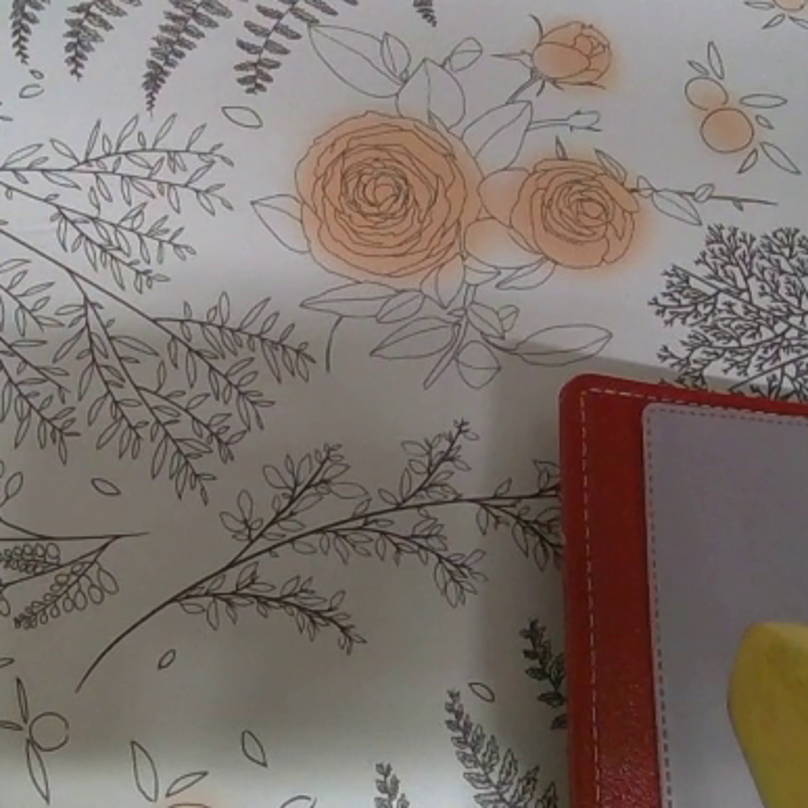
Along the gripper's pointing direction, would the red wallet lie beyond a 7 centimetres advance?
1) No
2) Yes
1

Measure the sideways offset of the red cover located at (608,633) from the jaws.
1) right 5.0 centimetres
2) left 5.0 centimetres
1

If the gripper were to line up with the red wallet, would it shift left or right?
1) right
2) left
1

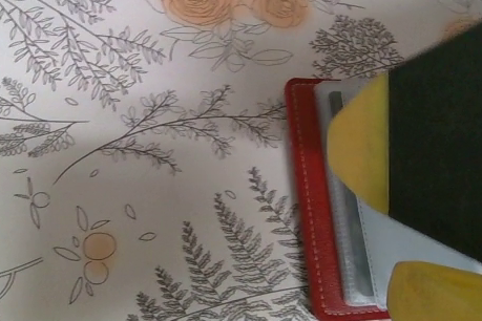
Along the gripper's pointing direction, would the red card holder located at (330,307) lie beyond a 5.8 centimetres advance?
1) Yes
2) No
2

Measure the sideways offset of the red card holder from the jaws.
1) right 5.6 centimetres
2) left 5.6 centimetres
1

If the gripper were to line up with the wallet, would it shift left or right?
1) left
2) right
2

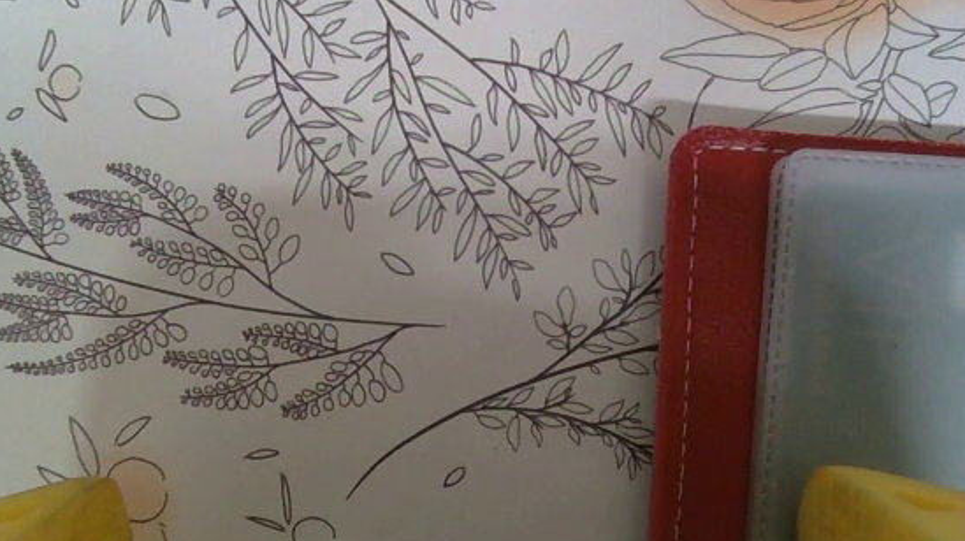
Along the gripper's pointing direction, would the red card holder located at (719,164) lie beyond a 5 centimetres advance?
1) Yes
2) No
2

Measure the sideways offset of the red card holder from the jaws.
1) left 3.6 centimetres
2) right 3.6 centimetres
2

